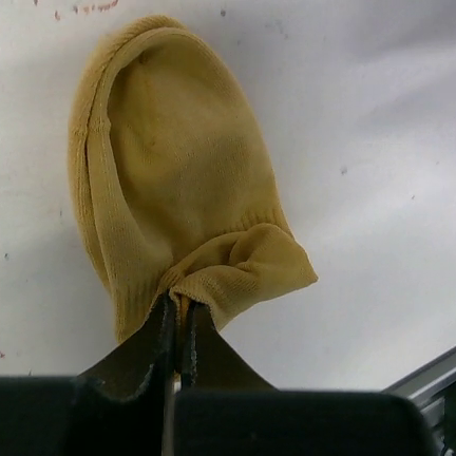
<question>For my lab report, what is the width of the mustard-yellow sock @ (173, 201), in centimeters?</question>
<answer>7.0 cm</answer>
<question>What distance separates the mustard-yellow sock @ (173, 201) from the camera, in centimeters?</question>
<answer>13.8 cm</answer>
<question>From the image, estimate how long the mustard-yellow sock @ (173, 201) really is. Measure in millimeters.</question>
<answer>100 mm</answer>
